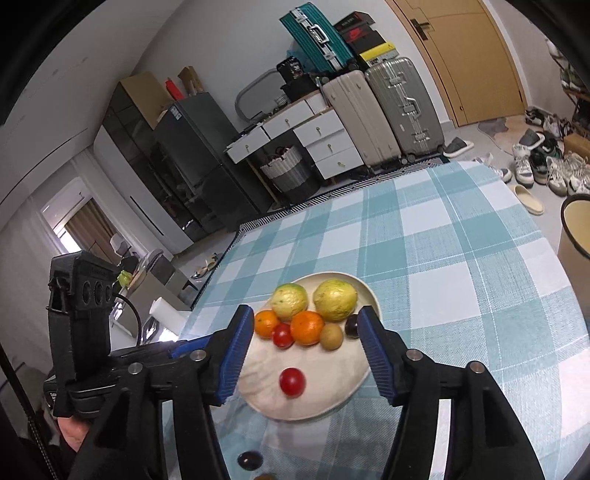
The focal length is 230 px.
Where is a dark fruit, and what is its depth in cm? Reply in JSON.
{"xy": [351, 331], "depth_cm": 22.6}
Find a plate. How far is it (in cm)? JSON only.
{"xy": [335, 374], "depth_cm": 21.4}
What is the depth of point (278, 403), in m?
0.213
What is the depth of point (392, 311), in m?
0.236
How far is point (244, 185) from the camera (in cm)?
194.5
